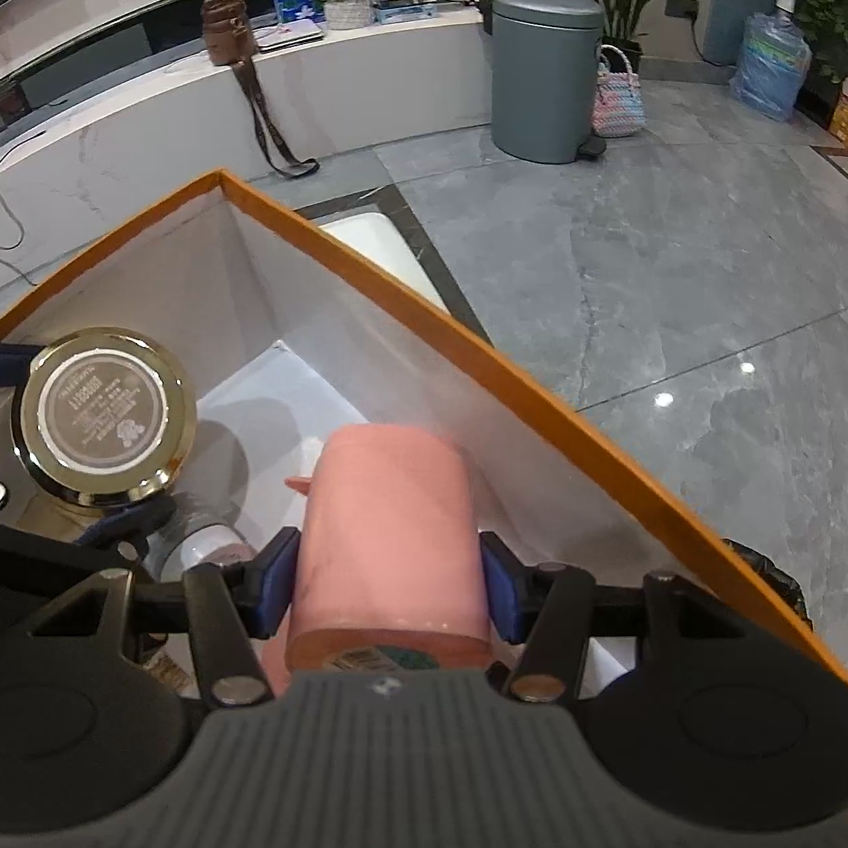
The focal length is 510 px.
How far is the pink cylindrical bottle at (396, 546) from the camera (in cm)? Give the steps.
Actual size ≈ 4.3 cm
Edges: (299, 549), (479, 544)
Size in pixels = sqrt((479 - 299)^2 + (549 - 544)^2) = 180 px
Depth = focal length * actual size / size in pixels = 510 * 4.3 / 180 = 12.2 cm
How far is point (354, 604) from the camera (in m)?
0.104
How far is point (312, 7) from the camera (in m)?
0.953
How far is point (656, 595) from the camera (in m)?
0.077
